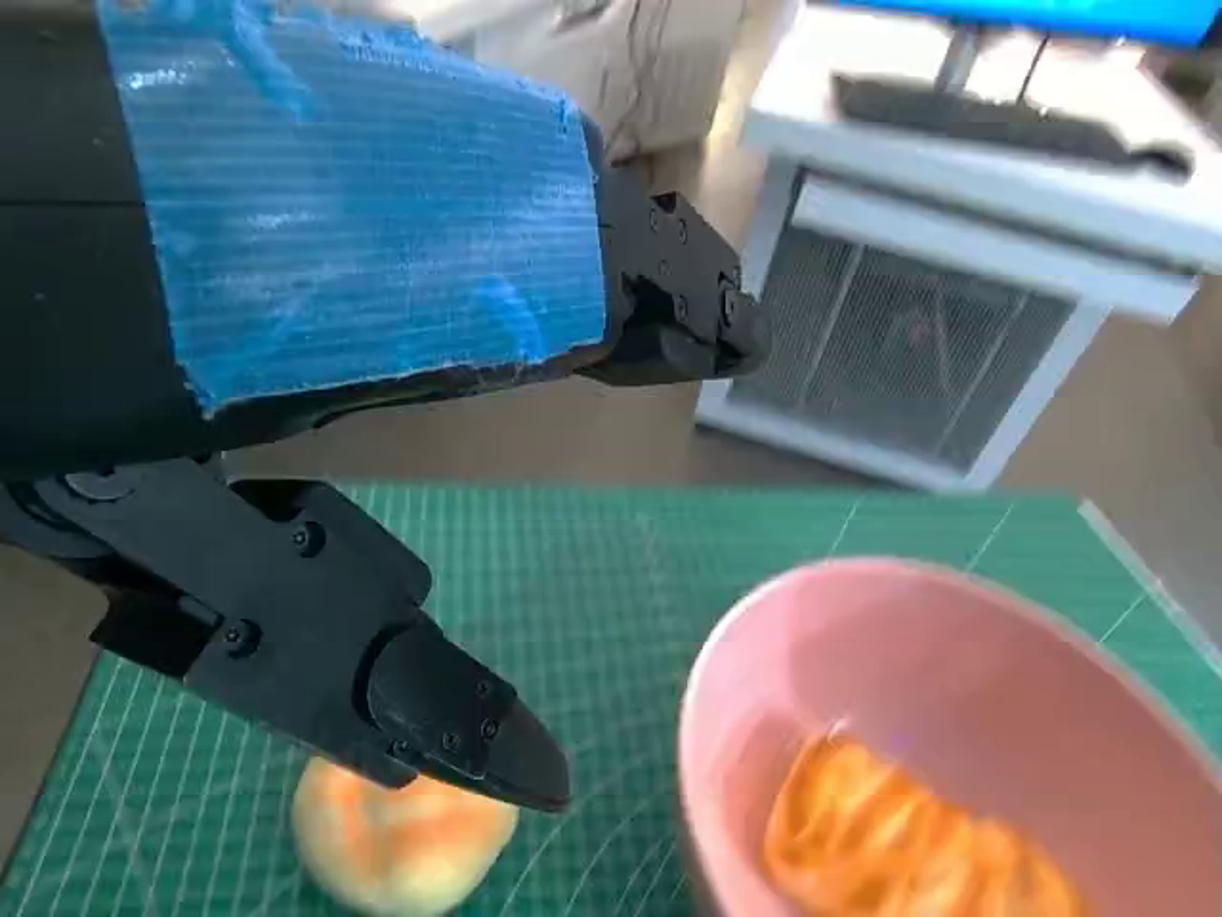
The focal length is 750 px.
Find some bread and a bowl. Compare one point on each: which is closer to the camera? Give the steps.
Bread: at (405, 851), depth ~ 24.9 cm
Bowl: at (940, 667), depth ~ 32.2 cm
Depths: 24.9 < 32.2
Closer: bread
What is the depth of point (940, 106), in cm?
103.1
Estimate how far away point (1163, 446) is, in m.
1.882
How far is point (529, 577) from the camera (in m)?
0.398
